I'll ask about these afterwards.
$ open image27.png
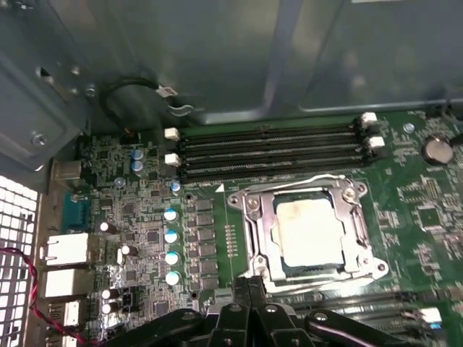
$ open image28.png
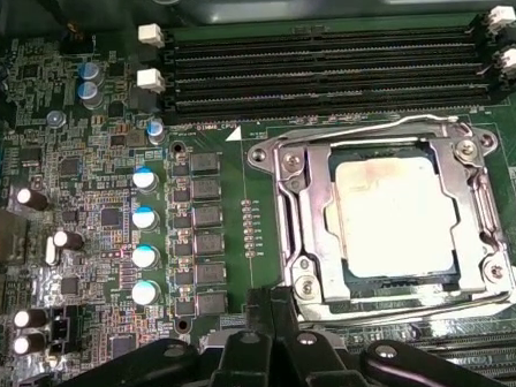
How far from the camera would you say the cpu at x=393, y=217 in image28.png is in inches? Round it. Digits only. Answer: 7
